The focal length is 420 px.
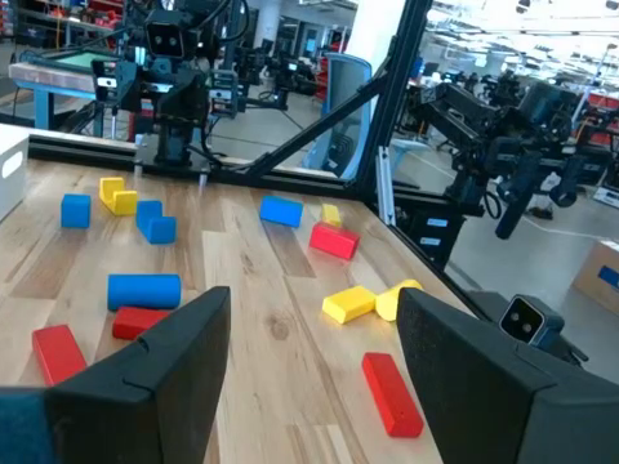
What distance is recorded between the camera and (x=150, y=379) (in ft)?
0.192

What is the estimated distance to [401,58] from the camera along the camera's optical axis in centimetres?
71.7

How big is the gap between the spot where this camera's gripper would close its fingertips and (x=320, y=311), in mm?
336

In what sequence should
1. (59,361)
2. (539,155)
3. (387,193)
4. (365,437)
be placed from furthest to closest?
(539,155) > (387,193) > (365,437) > (59,361)

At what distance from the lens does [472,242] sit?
10.955ft

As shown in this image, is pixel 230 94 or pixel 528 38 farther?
pixel 528 38

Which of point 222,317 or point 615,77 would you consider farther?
point 615,77

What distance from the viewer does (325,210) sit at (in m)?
0.699

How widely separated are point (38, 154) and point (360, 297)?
1.874ft

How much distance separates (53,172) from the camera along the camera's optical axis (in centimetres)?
61.3

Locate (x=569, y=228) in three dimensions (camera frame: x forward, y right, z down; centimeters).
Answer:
(422.3, 253.8, -3.0)

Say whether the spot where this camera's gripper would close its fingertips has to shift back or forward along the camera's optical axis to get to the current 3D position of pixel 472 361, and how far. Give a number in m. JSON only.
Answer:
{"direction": "back", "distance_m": 0.033}

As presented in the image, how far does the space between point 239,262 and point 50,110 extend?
5.028 ft

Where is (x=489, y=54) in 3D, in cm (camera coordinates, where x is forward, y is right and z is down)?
(384.8, 161.1, -159.4)

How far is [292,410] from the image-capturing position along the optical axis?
30.8 centimetres

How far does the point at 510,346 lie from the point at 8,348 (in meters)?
0.342

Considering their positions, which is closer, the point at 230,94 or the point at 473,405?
the point at 473,405

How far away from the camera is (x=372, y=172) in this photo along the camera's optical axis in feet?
2.614

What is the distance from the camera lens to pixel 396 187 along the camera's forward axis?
2.901 ft

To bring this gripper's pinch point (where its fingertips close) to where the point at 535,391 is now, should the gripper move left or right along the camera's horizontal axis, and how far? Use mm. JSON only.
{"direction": "right", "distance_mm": 30}

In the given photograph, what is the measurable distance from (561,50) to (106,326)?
4.477 meters

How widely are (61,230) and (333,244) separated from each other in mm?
338

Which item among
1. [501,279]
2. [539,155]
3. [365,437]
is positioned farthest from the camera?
[501,279]

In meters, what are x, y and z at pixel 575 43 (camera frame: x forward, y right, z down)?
(3.724, 2.288, -1.627)

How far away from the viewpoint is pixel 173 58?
0.524 metres

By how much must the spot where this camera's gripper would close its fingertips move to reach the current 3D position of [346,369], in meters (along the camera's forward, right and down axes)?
(0.255, 0.028, 0.100)

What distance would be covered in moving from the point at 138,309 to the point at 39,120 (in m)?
1.604
